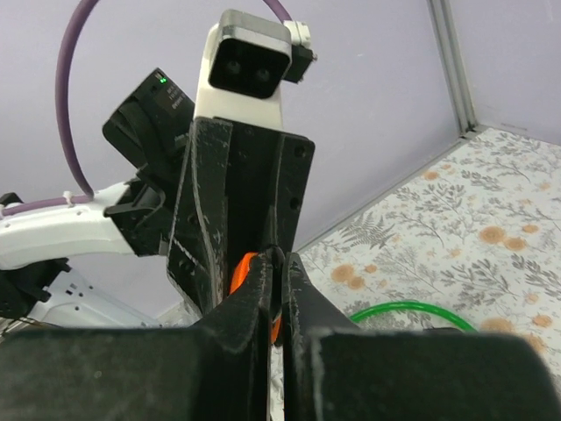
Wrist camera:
<question>For this image, is point (247, 382) less than 3.4cm away from the camera? Write 1 for yes and 0 for no.</question>
<answer>0</answer>
<question>distance from point (247, 382) to point (348, 211)?</question>
<answer>~89.3cm</answer>
<question>Quick one: point (332, 356) or point (372, 44), which is farther out from the camera?</question>
<answer>point (372, 44)</answer>
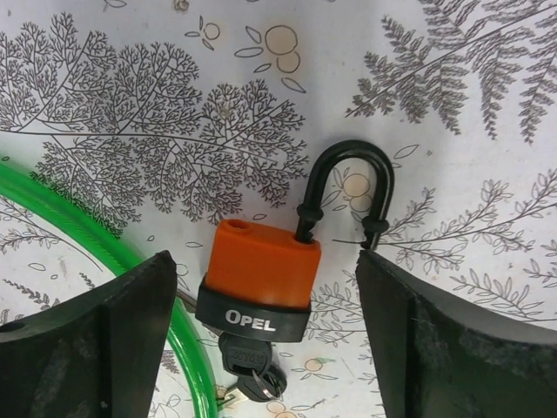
<question>For this image, is point (162, 198) less than 11cm away from the camera? Write 1 for yes and 0 for no.</question>
<answer>0</answer>
<question>distance from point (450, 372) to point (158, 321)?</question>
<answer>~9.0cm</answer>
<question>Quick one: point (158, 321) or point (24, 241), which is farther out from the camera?</question>
<answer>point (24, 241)</answer>
